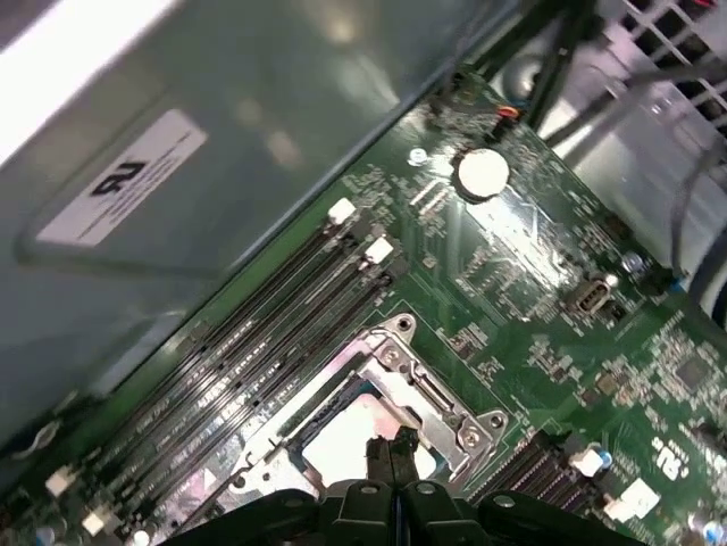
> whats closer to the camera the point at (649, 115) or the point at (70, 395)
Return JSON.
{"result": "point at (70, 395)"}
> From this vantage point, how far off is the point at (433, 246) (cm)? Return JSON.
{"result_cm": 19.0}
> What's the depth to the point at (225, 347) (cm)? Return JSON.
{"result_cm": 18.6}
